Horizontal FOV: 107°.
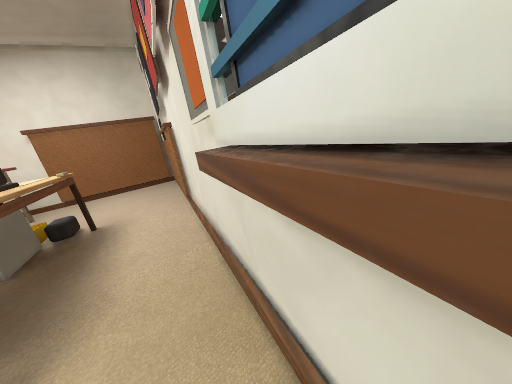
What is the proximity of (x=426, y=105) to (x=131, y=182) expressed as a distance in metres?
5.037

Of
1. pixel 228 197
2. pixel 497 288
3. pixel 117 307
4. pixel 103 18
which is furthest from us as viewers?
pixel 103 18

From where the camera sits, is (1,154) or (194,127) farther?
(1,154)

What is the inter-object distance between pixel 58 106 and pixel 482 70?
212.59 inches

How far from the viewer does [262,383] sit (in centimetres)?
69.5

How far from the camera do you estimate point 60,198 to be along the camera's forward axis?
3.743 metres

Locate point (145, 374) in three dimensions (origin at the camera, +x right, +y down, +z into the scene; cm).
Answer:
(-45.8, 75.6, 78.3)

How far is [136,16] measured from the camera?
177.9cm

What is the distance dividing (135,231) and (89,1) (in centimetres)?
317.7

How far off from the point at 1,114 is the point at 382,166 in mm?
5629

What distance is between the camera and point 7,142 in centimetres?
336.3

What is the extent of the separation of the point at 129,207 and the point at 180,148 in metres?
1.561

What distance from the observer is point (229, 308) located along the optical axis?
1014 mm

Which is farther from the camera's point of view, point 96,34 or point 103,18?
point 96,34

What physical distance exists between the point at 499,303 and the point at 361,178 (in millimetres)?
78

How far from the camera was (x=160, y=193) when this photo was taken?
3662 mm

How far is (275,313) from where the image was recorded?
90.2 centimetres

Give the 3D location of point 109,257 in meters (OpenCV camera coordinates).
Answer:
(-1.326, 0.593, 1.709)

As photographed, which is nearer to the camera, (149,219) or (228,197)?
(228,197)

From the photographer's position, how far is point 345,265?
397mm

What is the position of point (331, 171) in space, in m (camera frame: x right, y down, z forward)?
(0.059, -0.016, 0.147)

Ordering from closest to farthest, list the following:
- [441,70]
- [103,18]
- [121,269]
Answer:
[441,70]
[121,269]
[103,18]

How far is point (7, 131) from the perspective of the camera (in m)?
3.336
